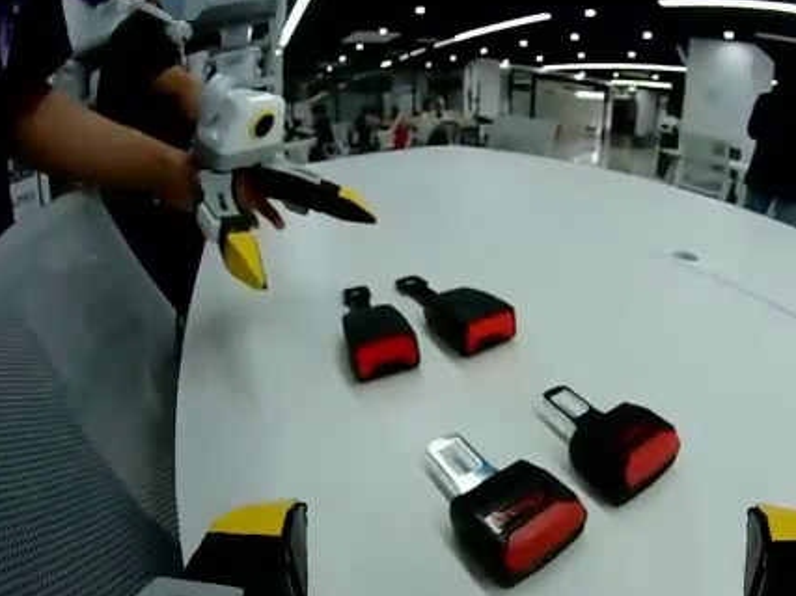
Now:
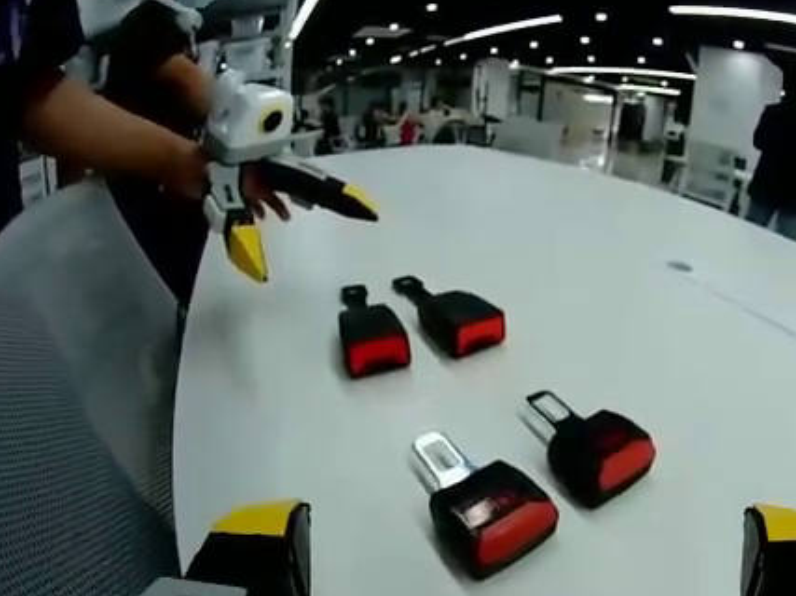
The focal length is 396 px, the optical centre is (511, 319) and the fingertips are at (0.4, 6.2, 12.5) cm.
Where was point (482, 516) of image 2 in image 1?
[508, 520]
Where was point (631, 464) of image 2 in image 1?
[656, 458]
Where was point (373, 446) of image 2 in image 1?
[385, 450]
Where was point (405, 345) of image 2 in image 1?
[413, 345]
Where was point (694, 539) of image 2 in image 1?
[721, 531]
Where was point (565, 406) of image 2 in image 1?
[584, 401]
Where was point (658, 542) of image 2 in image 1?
[687, 537]
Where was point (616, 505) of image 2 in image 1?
[643, 501]
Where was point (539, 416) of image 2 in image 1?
[558, 412]
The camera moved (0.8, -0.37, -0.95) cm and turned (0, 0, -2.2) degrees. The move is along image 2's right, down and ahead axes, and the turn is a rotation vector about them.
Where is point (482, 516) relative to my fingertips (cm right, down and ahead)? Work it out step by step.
Match in image 1: (508, 520)
Lens distortion: too large to triangulate
Estimated depth: about 16.0 cm
Right of the camera: about -1.3 cm
Down from the camera: about 8.7 cm
Offset = (right, down, depth) - fingertips = (-1.3, 8.7, 16.0) - (0.4, 6.2, 12.5) = (-1.7, 2.5, 3.5) cm
Between the fingers? no
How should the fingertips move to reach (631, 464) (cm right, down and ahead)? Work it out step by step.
Match in image 1: (656, 458)
Lens distortion: too large to triangulate
Estimated depth: about 20.2 cm
Right of the camera: about 6.6 cm
Down from the camera: about 8.1 cm
Offset = (right, down, depth) - fingertips = (6.6, 8.1, 20.2) - (0.4, 6.2, 12.5) = (6.2, 1.9, 7.7) cm
Between the fingers? no
